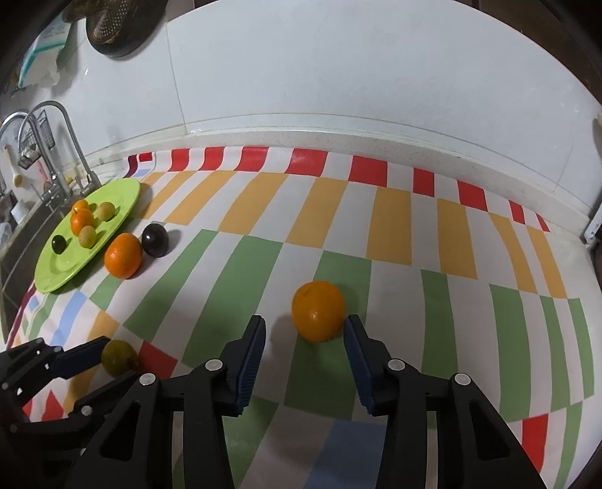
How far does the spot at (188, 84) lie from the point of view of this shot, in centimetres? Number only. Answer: 23.1
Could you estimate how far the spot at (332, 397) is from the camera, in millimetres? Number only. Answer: 111
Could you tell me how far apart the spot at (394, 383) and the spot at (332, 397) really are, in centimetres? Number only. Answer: 5.6
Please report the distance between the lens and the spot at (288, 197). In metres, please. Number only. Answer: 0.229
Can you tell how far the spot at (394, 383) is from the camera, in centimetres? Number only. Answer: 6.8
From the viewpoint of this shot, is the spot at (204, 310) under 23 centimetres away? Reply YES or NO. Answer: YES
